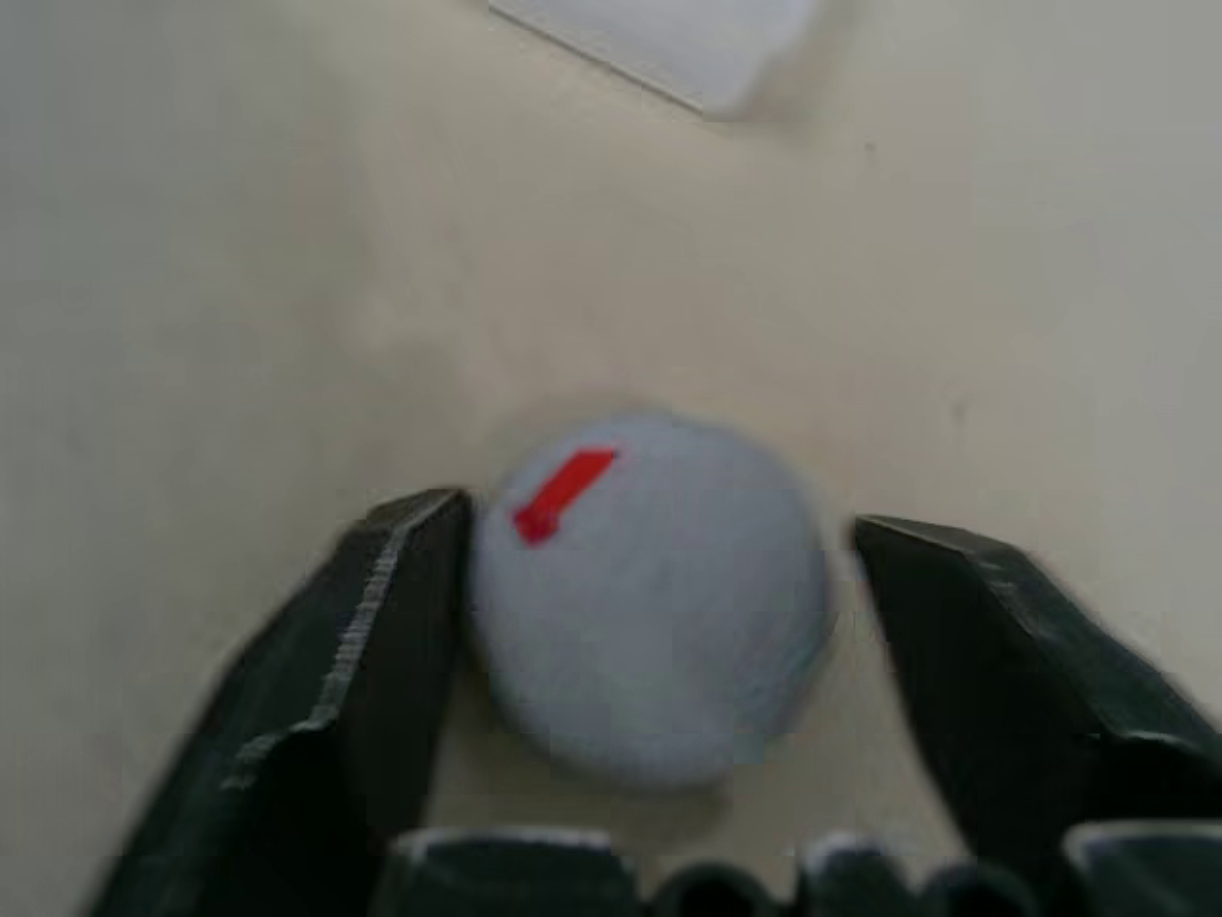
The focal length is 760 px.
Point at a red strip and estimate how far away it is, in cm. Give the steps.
Position in the image: (537, 520)
Edge pixels: (522, 536), (609, 449)
Apparent size = √((609 − 522)² + (536 − 449)²) = 123 px
Physical size ≈ 1.6 cm
Depth = focal length × physical size / apparent size = 760 × 1.6 / 123 = 9.9 cm
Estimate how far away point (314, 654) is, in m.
0.064
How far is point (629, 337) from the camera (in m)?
0.125
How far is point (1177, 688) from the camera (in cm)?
6.3
